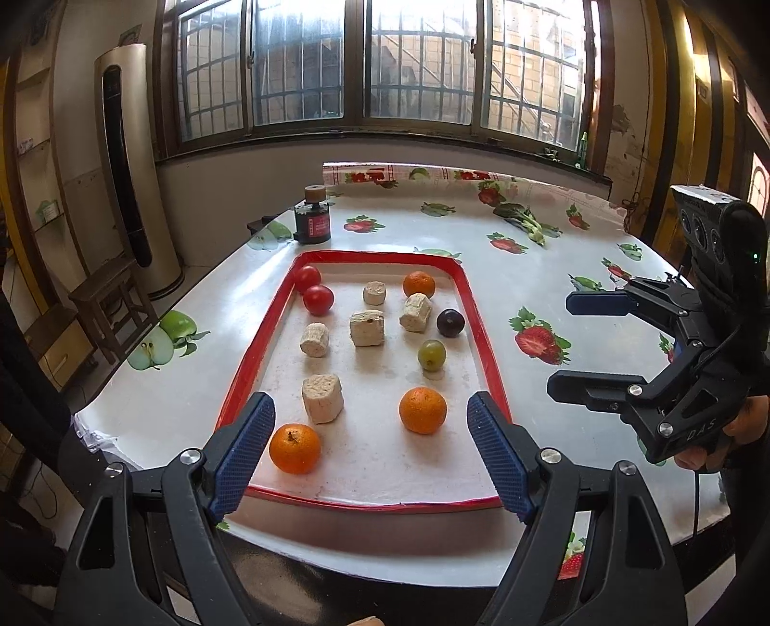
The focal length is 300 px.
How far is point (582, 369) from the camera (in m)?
0.257
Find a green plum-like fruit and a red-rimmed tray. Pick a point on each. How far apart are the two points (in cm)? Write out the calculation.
Green plum-like fruit: at (431, 355), depth: about 24.9 cm
Red-rimmed tray: at (375, 466), depth: about 19.0 cm
Difference across the image: about 8.7 cm
Depth difference = 24.9 - 19.0 = 5.9 cm
Distance = sqrt(difference across the image^2 + depth difference^2) = sqrt(8.7^2 + 5.9^2) = 10.5 cm
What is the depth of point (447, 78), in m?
1.164
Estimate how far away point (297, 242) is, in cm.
47.7
